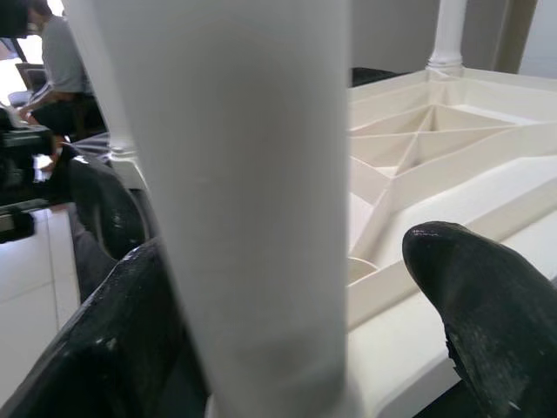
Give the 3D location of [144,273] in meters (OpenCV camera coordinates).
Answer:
(-0.026, 0.013, 0.068)

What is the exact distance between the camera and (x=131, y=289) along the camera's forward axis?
6.5 cm

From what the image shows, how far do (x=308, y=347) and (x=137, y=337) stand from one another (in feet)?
0.112

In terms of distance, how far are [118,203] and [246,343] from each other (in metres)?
0.081

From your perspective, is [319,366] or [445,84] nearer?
[319,366]

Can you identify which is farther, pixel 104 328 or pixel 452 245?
pixel 452 245

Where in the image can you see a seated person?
(52, 74)

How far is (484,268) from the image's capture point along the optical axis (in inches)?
2.76

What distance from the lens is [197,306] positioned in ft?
0.227

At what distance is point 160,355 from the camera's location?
0.068 meters

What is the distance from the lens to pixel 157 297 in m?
0.067

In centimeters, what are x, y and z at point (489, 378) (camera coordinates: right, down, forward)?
(4.0, 3.2, 6.6)

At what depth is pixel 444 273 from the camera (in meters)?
0.082

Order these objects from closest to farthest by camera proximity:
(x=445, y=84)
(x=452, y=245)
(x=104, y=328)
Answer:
(x=104, y=328)
(x=452, y=245)
(x=445, y=84)

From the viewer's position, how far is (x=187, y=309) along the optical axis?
0.072m

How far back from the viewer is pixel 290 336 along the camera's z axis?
0.069 metres

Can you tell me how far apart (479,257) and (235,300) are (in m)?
0.051
